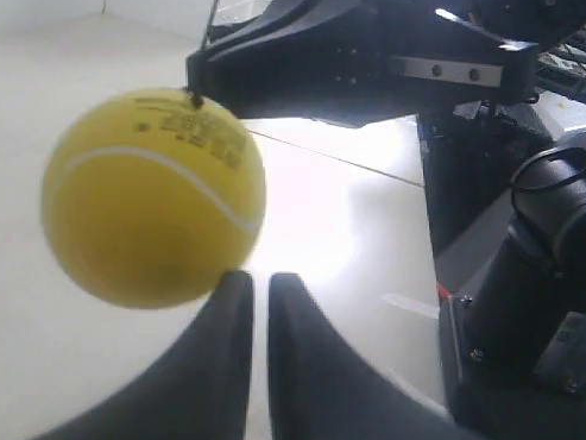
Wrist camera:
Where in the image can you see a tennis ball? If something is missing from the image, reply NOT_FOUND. (155,199)
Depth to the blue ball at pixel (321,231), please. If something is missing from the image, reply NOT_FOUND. NOT_FOUND
